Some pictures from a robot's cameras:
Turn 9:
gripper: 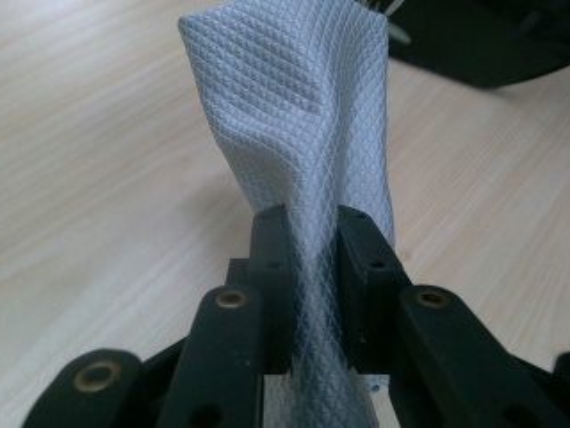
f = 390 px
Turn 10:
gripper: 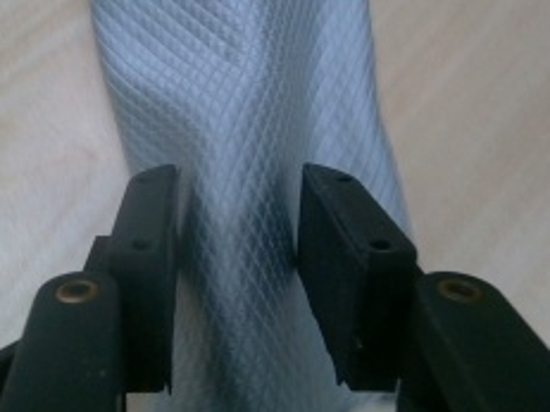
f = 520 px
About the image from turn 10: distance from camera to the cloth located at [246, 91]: 0.10 m
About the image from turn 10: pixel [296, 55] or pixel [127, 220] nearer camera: pixel [127, 220]
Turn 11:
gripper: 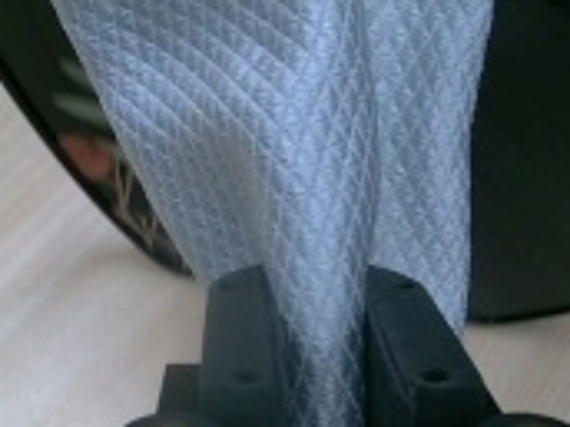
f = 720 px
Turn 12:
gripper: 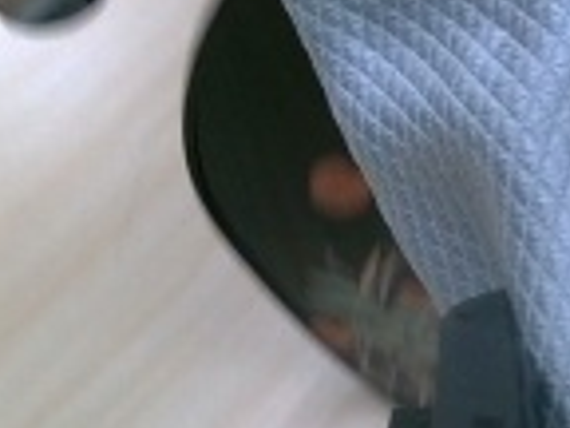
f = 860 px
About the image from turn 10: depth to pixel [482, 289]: 0.07 m
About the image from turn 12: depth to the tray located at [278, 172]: 0.20 m
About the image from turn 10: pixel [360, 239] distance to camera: 0.08 m
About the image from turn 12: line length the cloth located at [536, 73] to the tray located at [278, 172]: 0.11 m
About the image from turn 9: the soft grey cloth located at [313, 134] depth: 0.10 m
